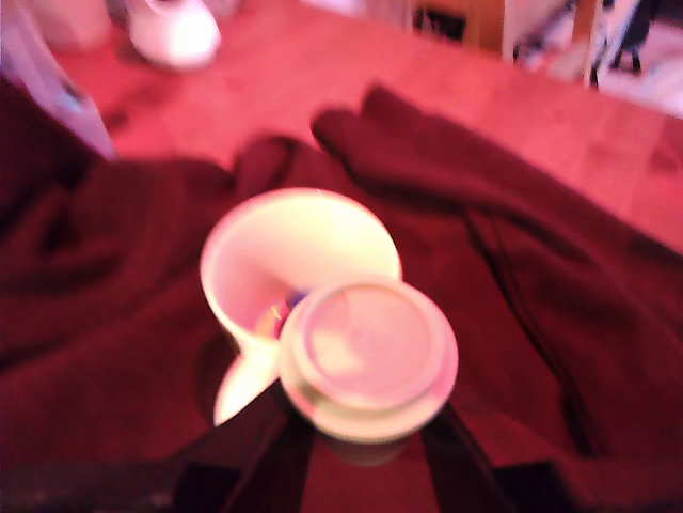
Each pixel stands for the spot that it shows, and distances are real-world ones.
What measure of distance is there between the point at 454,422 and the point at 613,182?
1.149 ft

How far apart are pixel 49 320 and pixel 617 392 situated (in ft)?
0.96

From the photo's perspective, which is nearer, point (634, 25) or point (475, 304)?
point (475, 304)

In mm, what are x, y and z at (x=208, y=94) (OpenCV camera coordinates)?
(-125, -152, 443)

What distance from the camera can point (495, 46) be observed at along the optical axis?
543 mm

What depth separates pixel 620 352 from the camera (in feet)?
0.82

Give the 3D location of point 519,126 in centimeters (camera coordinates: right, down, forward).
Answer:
(15.1, -11.7, 42.0)

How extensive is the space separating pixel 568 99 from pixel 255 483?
1.547 feet

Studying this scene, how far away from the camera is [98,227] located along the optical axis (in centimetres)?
29.1

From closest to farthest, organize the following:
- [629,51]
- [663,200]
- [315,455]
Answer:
[315,455], [663,200], [629,51]

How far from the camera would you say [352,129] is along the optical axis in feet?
1.17

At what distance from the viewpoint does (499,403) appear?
0.24 meters

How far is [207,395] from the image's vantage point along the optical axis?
0.802 ft

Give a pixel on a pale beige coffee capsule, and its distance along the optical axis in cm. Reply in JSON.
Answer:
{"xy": [368, 358], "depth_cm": 9.5}

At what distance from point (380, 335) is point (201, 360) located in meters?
0.18

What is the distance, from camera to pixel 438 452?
101 millimetres

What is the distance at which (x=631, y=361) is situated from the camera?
0.25 metres

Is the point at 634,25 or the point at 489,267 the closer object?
the point at 489,267
